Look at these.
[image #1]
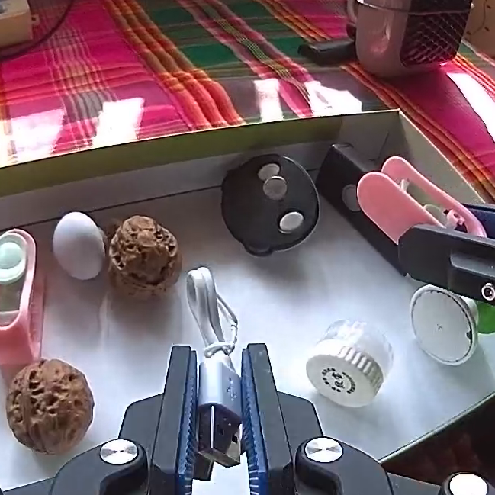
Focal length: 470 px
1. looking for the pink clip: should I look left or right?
Left
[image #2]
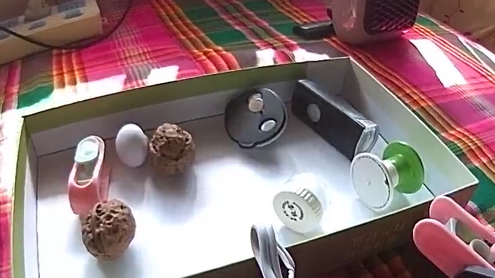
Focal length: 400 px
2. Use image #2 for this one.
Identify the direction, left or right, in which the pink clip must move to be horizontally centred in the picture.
Left
